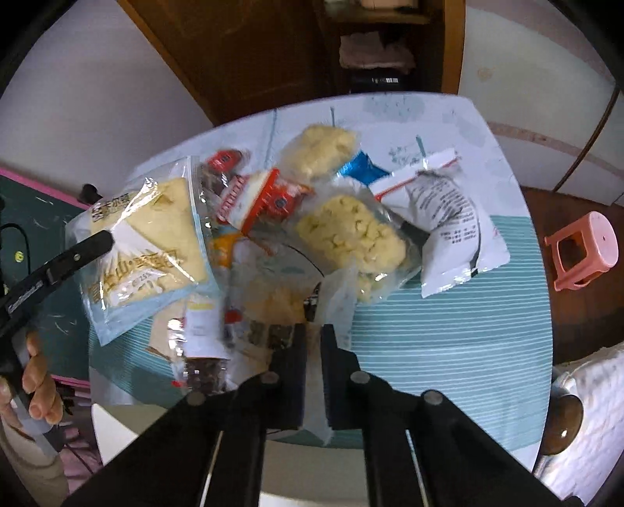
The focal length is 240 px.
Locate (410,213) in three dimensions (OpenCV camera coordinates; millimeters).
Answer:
(72, -41, 162)

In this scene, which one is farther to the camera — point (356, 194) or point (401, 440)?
point (356, 194)

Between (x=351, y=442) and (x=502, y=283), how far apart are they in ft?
0.62

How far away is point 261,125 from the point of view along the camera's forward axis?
0.977 feet

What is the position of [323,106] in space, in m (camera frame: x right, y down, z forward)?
(0.015, -0.228, 0.280)

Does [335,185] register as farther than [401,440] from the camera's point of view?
Yes

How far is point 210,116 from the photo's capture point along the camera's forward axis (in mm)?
1259

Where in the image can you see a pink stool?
(603, 238)

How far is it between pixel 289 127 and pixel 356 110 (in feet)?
0.30

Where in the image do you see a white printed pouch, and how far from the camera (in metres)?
(452, 230), 0.132 metres

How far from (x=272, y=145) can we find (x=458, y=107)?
0.27m

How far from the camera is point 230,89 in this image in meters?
1.07

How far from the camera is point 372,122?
24.8 cm

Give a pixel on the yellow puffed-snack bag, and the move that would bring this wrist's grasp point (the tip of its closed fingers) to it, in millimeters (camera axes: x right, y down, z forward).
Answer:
[351,234], offset (29, -63, 53)

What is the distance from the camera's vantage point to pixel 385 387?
72mm

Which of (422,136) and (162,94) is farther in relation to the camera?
(162,94)

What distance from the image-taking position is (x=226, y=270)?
225 millimetres

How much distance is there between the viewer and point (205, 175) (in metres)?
0.25

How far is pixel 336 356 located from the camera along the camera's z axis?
96mm

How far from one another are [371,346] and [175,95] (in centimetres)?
154.1
